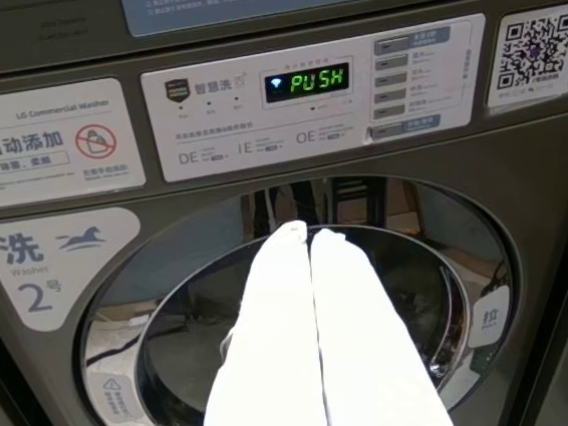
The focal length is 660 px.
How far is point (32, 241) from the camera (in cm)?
60.7
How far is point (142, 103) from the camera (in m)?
0.521
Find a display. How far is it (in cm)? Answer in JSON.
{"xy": [321, 79], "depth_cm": 53.2}
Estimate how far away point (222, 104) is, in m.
0.530
